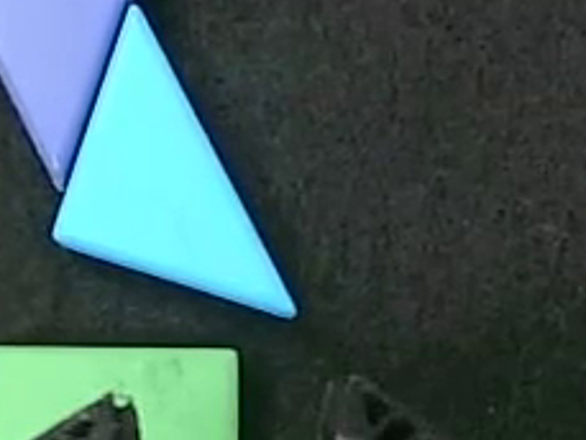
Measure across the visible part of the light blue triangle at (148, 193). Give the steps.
Physical span ≈ 2.5 cm
Endpoints: (56, 242), (220, 157)
Apparent span = √((220 − 56)² + (242 − 157)²) = 185 px
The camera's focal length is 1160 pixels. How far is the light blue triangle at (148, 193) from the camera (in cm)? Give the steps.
Distance = focal length × physical span ÷ apparent span = 1160 × 2.5 ÷ 185 = 15.7 cm
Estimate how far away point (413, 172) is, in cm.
16.9
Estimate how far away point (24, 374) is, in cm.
15.5
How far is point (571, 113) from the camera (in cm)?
17.1
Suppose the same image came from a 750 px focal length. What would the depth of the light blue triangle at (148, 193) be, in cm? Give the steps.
Distance = focal length × physical span ÷ apparent span = 750 × 2.5 ÷ 185 = 10.1 cm
